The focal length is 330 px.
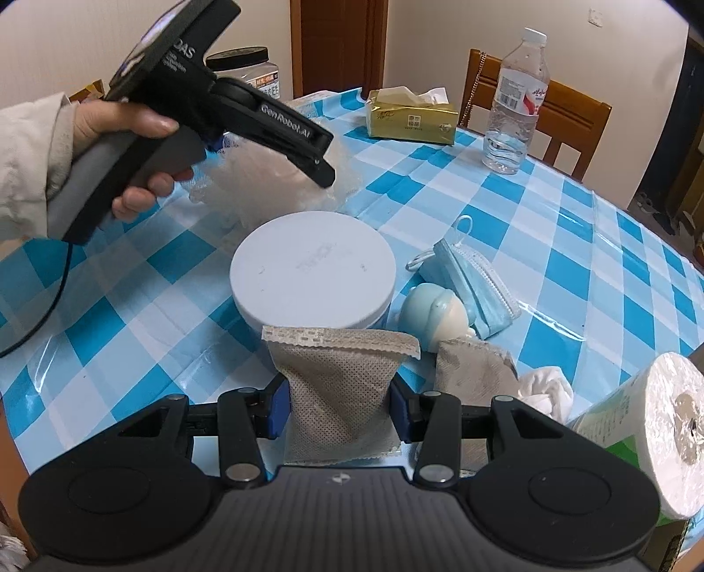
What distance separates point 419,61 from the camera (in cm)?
157.6

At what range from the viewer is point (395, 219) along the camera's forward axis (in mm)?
321

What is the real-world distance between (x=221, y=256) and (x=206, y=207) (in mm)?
90

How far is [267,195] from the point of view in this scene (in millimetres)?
228

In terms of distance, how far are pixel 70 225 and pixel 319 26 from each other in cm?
216.8

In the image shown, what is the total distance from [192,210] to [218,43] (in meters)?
1.015

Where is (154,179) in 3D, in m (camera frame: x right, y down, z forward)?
(-0.119, -0.078, 0.175)

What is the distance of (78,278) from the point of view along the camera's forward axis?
0.248 metres

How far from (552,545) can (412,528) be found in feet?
0.085

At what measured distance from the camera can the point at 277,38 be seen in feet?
3.354

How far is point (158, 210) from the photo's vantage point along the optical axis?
0.324 meters

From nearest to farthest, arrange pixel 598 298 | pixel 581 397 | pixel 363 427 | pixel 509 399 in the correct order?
pixel 509 399 → pixel 363 427 → pixel 581 397 → pixel 598 298

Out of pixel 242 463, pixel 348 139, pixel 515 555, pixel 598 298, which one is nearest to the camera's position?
pixel 515 555

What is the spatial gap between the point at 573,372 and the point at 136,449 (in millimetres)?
285

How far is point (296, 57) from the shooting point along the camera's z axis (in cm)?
116.0

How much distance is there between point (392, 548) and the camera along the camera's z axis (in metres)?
0.042

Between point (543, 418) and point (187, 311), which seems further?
point (187, 311)

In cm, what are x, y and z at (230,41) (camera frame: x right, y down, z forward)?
(-40.9, -96.2, 87.2)

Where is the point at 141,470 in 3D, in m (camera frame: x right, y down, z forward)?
(-0.043, 0.036, 0.054)

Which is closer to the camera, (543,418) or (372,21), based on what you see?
(543,418)

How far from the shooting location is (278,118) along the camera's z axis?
0.172 meters

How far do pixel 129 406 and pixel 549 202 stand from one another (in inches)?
20.29

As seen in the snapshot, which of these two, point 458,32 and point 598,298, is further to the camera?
point 458,32
